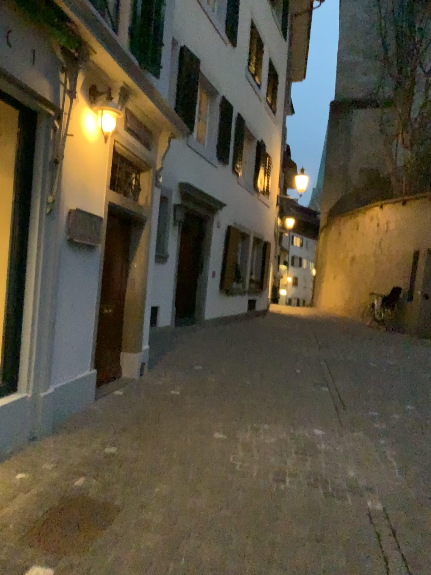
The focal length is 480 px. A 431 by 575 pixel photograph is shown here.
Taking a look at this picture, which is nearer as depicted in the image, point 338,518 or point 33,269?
point 338,518

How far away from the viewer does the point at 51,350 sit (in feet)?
12.2

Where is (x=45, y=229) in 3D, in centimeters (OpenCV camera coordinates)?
(-125, -38, 353)

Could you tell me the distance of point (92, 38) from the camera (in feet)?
11.4

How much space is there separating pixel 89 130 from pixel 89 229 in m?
0.82

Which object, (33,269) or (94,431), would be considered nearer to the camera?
(33,269)

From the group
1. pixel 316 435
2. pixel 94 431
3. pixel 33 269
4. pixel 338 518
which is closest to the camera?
pixel 338 518

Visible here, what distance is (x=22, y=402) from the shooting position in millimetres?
3398

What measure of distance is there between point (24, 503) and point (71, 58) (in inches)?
117

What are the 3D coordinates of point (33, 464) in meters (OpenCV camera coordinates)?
(-1.15, 1.16, 3.04)

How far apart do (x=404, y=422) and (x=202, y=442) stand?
2.13m

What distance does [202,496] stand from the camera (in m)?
2.84

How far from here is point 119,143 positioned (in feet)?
14.7

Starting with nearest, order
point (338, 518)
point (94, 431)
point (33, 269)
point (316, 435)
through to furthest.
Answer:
1. point (338, 518)
2. point (33, 269)
3. point (94, 431)
4. point (316, 435)

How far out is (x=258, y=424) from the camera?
14.0ft

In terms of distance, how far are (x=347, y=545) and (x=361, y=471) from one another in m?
1.04

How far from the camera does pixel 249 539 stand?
2.44 metres

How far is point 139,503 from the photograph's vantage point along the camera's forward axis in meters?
2.69

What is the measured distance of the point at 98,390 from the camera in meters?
4.75

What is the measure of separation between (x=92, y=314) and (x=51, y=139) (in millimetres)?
1659

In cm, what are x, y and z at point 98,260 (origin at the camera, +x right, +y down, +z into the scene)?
(-106, -19, 441)

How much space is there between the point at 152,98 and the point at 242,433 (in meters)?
3.30
